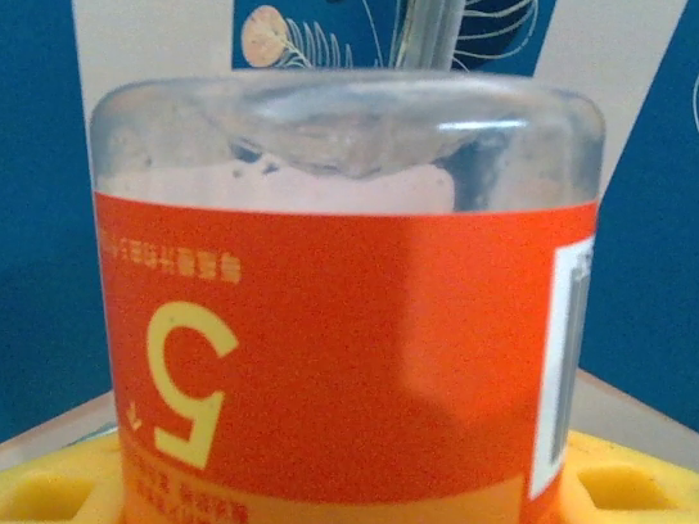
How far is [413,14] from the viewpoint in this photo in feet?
1.851

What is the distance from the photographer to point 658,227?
0.510 m

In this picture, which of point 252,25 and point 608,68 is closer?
point 252,25

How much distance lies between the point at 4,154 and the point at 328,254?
0.347 m

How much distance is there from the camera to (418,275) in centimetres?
4.6

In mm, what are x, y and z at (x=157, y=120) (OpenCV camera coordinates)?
(-19, -14, 49)

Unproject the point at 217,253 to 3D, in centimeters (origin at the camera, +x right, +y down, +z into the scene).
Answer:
(-1.2, -0.1, 4.6)

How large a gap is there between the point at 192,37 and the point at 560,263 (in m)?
0.387

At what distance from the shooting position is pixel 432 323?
4.7cm

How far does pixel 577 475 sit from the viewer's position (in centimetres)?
7.0

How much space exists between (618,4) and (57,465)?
56.7 centimetres

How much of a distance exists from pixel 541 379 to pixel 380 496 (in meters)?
0.020

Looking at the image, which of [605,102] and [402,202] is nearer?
[402,202]

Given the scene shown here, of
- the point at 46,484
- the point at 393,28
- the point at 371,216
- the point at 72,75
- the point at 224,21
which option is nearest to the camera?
the point at 371,216

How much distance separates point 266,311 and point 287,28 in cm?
44.6

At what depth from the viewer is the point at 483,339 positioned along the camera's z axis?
4.9 cm

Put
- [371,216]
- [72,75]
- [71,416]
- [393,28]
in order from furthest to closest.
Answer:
[393,28] → [71,416] → [72,75] → [371,216]

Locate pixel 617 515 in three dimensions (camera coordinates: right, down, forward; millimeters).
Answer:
(31, 30, 60)

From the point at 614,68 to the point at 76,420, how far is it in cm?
60.3

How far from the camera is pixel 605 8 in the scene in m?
0.482

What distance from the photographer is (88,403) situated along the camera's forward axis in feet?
1.465

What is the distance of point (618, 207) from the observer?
0.527 metres

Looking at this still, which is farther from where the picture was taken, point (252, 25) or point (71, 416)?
point (71, 416)
